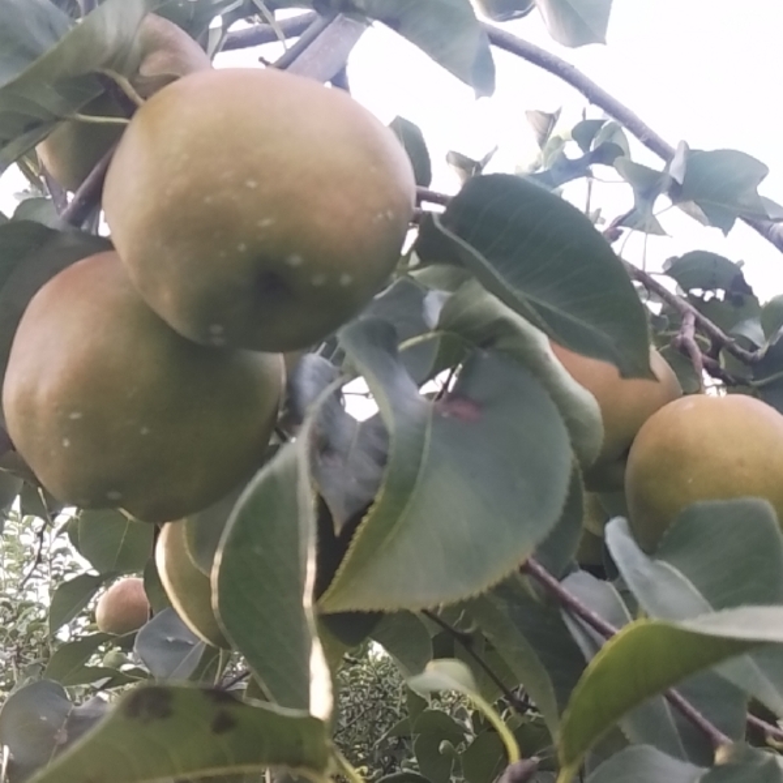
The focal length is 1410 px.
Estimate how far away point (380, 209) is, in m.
0.385
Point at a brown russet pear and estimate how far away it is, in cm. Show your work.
Pixel: (257, 206)
Opposite edges: (106, 185), (406, 227)
Span in the image = sqrt((406 - 106)^2 + (227 - 185)^2) = 303 px
True span ≈ 8.2 cm
Depth = focal length * true span / span in the image = 1410 * 8.2 / 303 = 38.2 cm
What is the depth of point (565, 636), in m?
0.461
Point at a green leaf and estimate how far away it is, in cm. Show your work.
Pixel: (450, 482)
Opposite edges: (411, 607), (490, 354)
Span in the image = sqrt((490 - 411)^2 + (607 - 354)^2) = 265 px
True span ≈ 7.2 cm
Depth = focal length * true span / span in the image = 1410 * 7.2 / 265 = 38.3 cm
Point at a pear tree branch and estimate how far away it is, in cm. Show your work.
Pixel: (608, 633)
Opposite edges: (527, 560), (731, 743)
Span in the image = sqrt((731 - 527)^2 + (743 - 560)^2) = 274 px
True span ≈ 8.8 cm
Depth = focal length * true span / span in the image = 1410 * 8.8 / 274 = 45.3 cm
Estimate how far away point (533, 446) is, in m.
0.399
